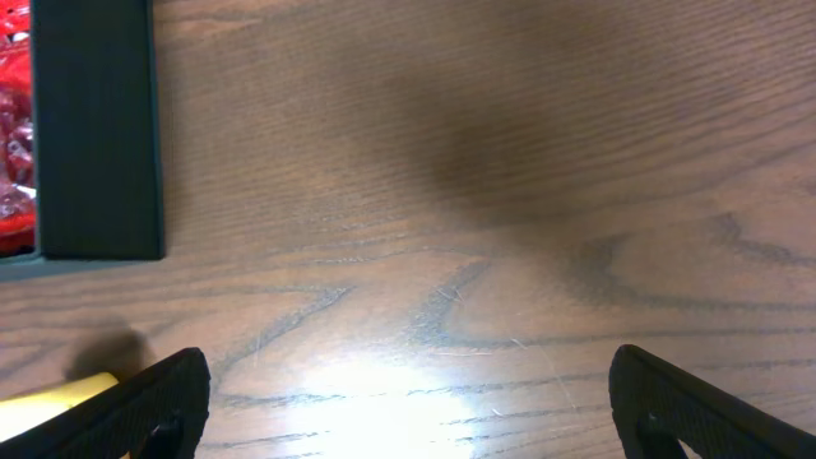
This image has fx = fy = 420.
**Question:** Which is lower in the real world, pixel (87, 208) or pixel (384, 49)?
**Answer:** Pixel (384, 49)

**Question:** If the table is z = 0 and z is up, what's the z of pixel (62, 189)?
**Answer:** 6.9 centimetres

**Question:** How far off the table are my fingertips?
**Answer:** 14.6 centimetres

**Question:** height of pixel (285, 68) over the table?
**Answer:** 0.0 centimetres

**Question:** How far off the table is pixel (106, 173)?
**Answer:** 4.1 centimetres

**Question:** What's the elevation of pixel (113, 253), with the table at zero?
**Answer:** 3.9 centimetres

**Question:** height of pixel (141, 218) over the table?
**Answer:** 1.7 centimetres

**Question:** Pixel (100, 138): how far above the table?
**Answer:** 4.5 centimetres

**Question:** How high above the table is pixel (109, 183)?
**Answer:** 4.0 centimetres

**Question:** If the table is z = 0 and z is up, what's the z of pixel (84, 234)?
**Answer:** 5.7 centimetres

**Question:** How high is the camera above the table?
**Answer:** 24.3 centimetres

